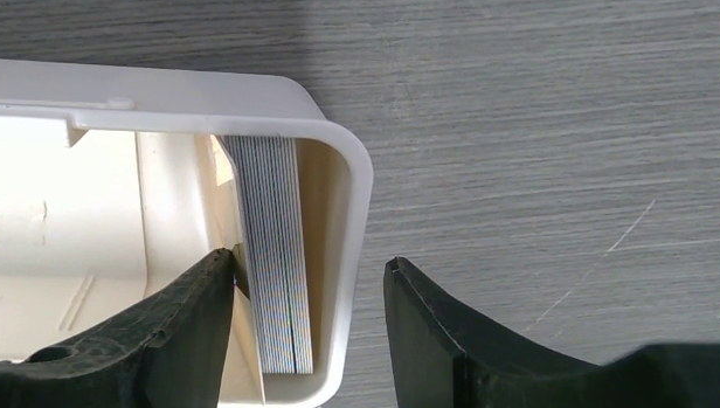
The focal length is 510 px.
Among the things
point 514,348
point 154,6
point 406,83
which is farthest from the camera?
point 406,83

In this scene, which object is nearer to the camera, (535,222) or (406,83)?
(406,83)

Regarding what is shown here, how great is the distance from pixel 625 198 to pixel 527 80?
72 mm

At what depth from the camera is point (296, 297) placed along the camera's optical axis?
0.463 ft

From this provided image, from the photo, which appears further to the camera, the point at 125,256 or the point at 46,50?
the point at 125,256

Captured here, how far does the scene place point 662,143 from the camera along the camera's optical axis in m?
0.205

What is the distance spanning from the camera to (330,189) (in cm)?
13.5

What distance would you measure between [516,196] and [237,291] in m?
0.119

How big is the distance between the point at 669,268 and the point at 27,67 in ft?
0.874

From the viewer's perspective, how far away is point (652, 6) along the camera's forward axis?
177mm

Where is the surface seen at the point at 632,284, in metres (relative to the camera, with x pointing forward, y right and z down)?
(0.241, 0.124, 0.037)

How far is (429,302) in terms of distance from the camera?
104mm

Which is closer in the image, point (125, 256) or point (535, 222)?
point (125, 256)

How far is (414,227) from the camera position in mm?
207

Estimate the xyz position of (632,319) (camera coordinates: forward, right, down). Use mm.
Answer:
(253, 131, 56)

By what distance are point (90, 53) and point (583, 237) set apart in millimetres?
203

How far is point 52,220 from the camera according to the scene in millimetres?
174

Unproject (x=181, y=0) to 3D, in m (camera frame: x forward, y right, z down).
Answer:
(0.152, -0.055, -0.063)

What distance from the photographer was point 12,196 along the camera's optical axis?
16.8 centimetres

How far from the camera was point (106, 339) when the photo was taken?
7.8cm

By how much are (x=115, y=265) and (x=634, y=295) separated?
0.751ft

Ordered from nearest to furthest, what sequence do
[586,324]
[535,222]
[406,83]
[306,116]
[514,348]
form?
[514,348], [306,116], [406,83], [535,222], [586,324]

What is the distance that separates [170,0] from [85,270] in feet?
0.344
